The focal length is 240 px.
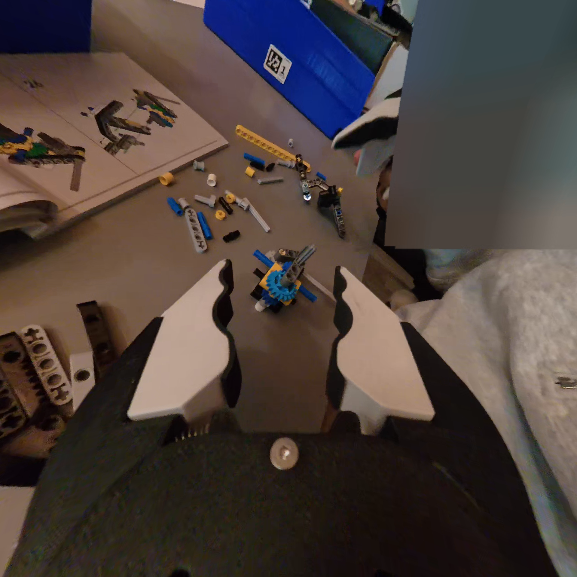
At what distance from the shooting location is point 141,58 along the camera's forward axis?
253 millimetres

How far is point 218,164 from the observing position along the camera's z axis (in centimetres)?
23.6

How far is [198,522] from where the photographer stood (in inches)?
1.63

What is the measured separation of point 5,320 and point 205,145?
0.665 feet

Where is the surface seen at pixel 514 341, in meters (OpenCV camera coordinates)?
(0.156, 0.037, 0.167)

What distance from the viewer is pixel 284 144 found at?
32.5 cm

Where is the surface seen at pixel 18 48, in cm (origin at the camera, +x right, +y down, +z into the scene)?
(-19.3, -17.1, 17.2)

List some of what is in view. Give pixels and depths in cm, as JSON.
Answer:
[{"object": "small partly built lego assembly", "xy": [282, 282], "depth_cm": 14.9}, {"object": "smooth matte tabletop", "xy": [140, 265], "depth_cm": 15.2}, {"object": "glossy blue plastic bin", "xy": [300, 68], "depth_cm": 36.6}, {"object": "open paper instruction booklet", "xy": [103, 131], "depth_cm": 18.1}]

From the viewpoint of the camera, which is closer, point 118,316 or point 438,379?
point 438,379

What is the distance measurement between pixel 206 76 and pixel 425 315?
385 mm

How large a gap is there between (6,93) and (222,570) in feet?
0.876

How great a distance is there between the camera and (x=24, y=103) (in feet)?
0.519

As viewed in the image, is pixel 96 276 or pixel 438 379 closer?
pixel 438 379

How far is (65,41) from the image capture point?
0.192 m

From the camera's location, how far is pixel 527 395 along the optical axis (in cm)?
14.2

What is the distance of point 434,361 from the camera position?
0.248 ft

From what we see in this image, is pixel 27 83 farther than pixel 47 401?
Yes

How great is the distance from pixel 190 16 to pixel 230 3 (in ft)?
0.222
